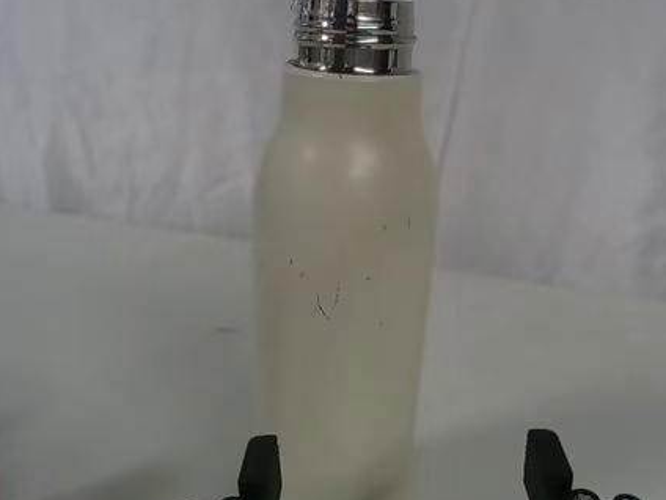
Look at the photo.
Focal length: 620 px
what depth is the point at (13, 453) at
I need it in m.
0.330 metres
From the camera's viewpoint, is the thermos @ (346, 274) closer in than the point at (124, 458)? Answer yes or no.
yes
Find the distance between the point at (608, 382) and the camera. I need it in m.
0.405 metres
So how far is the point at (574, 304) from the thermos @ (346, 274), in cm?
37.2 centimetres
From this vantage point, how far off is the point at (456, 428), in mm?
357 millimetres
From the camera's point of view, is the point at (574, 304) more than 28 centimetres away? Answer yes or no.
yes
